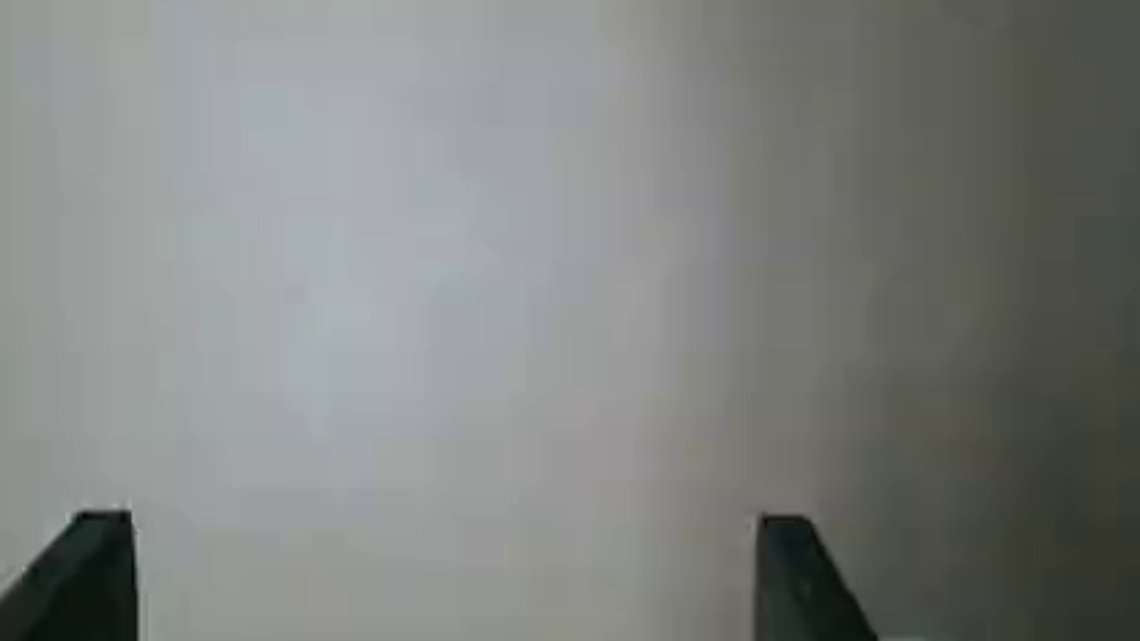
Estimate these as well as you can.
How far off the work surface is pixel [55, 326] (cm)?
0.0 cm

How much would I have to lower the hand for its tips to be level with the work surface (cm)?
44.2 cm

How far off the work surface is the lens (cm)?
58.3 cm

